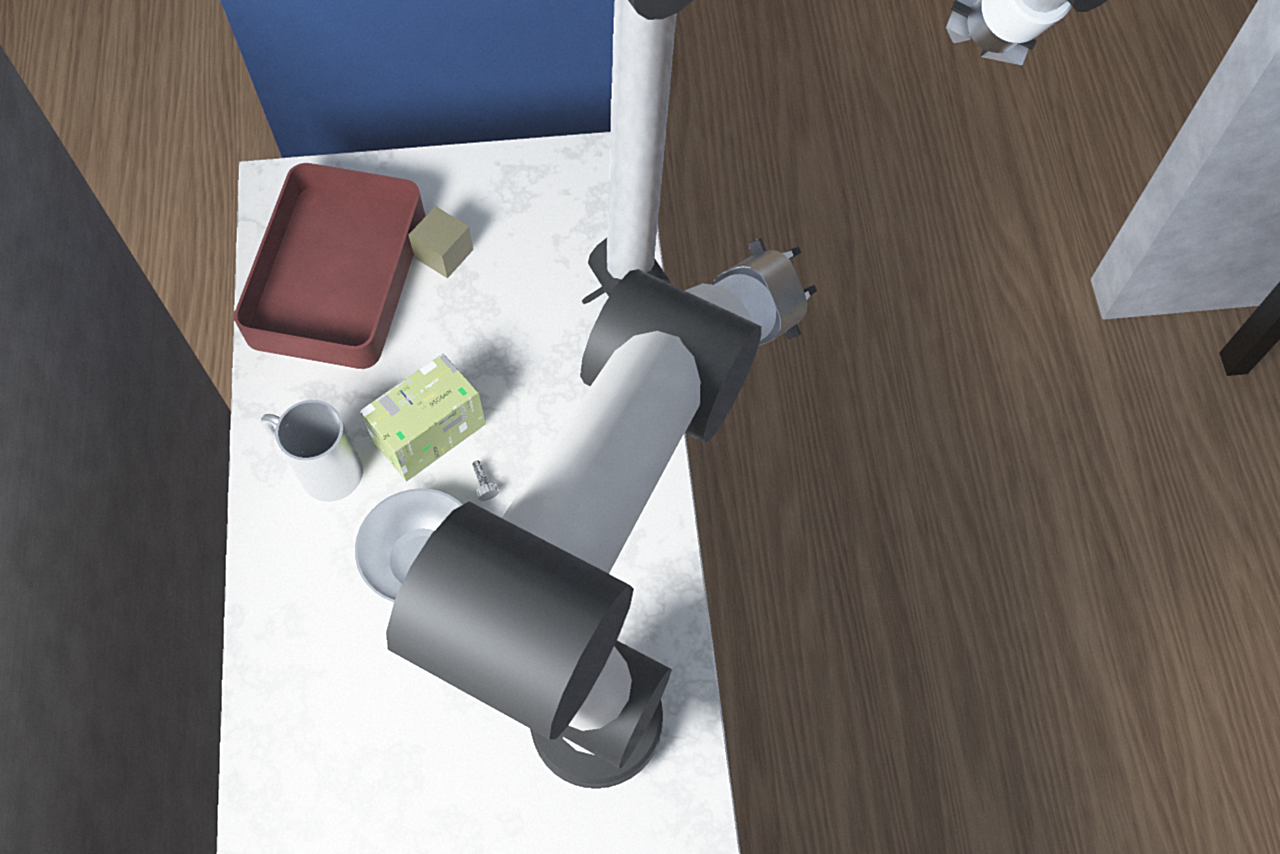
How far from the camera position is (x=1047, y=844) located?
2108 mm

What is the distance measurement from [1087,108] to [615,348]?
2064 mm

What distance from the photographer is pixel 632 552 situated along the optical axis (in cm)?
142.3

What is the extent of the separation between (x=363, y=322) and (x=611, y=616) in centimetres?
86.6

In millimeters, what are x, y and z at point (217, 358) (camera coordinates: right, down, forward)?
(-798, -129, 2475)

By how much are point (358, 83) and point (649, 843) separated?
1114 mm

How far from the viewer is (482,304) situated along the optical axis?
1.555 m

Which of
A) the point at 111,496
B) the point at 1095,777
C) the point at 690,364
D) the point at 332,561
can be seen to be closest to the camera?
the point at 690,364

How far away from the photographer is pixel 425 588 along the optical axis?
2.451ft

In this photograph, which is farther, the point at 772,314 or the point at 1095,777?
the point at 1095,777

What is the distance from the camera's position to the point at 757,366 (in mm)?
2476

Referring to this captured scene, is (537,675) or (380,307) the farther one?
(380,307)

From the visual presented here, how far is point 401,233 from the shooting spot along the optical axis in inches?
62.71

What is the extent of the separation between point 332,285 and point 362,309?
51mm

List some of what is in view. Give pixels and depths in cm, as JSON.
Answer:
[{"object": "tray", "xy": [330, 266], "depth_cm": 157.2}, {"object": "bolt", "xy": [485, 487], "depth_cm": 142.9}]

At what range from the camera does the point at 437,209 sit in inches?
61.09

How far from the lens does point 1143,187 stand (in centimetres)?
265.7

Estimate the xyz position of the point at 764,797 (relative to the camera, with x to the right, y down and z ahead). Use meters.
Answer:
(0.203, 0.604, 2.136)
